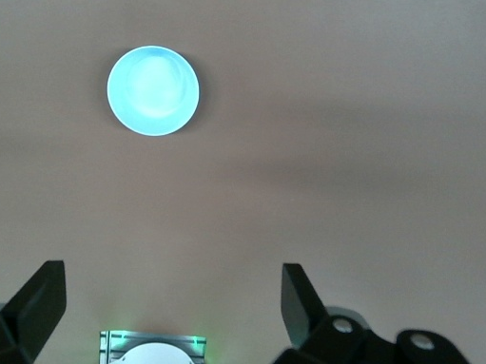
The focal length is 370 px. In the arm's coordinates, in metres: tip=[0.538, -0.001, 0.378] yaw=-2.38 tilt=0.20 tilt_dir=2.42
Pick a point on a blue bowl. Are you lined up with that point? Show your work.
Blue bowl: at (152, 89)
Going straight down, the gripper lands at: (185, 99)
Gap right in the picture ≈ -0.046 m
Gap up in the picture ≈ 0.012 m
Picture right, in the arm's axes = (cos(yaw), sin(yaw)) = (cos(-2.38), sin(-2.38)) = (-0.724, -0.690)
Picture up, in the arm's axes = (-sin(yaw), cos(yaw)) = (0.690, -0.724)
Move = gap right × picture right + gap up × picture up = -0.046 × (-0.724, -0.690) + 0.012 × (0.690, -0.724) = (0.042, 0.023) m
New position = tip + move = (0.538, -0.001) + (0.042, 0.023) = (0.580, 0.022) m
Distance to move = √(0.042² + 0.023²) = 0.048 m
Lined up (within 0.02 m)? 0.048 ≥ 0.02, so no
